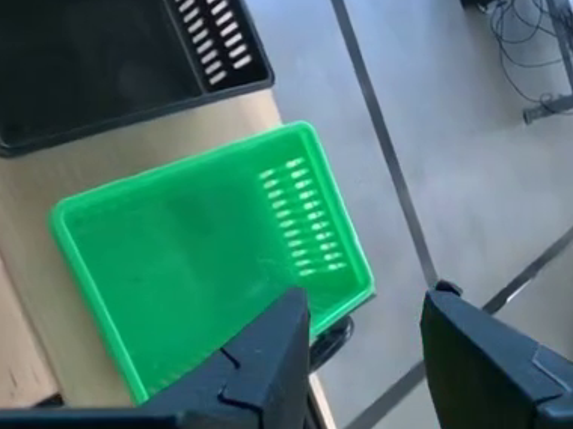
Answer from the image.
Is it the case that point <416, 36> lies farther from the camera than point <542, 161>? (Y/N)
Answer:
N
In this photo, does point <388, 229> lie less than 0.83 m from the point the shot was taken from? (Y/N)
Answer:
N
How far off is point <563, 98> from whoever took this picture? A rough figure will do.
Answer:
~3.0 m
Give me the depth of point <401, 42>. A rough figure will do.
Answer:
~2.3 m
